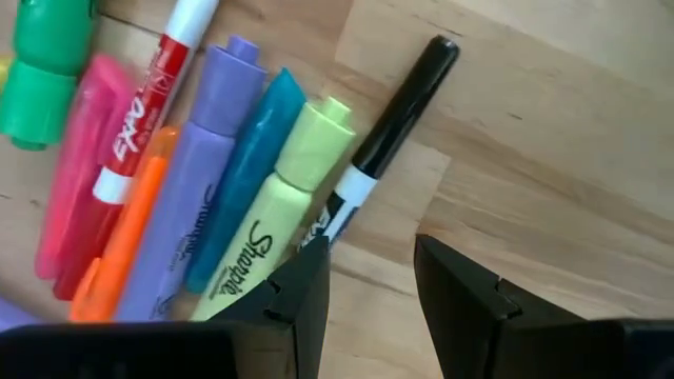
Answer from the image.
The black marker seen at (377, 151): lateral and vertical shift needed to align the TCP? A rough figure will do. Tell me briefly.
Slide 0 cm right and 3 cm up.
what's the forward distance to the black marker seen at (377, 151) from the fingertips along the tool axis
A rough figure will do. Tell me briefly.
1 cm forward.
